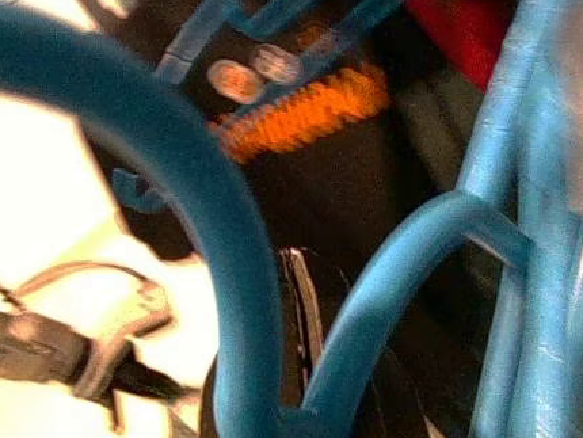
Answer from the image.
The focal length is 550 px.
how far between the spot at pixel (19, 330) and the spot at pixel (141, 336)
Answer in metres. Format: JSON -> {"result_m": 0.120}
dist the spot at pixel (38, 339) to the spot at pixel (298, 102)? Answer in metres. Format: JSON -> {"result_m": 0.308}
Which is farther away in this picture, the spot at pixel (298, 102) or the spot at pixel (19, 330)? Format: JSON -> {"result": "spot at pixel (298, 102)"}
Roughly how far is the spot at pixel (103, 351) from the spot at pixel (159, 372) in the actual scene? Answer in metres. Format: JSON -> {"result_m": 0.053}
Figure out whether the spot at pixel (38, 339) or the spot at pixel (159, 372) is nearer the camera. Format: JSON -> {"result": "spot at pixel (38, 339)"}
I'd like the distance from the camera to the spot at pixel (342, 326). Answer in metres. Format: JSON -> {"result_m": 0.072}
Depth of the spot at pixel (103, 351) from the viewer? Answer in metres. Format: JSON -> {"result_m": 0.457}
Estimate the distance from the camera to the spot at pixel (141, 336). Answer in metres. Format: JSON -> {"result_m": 0.492}
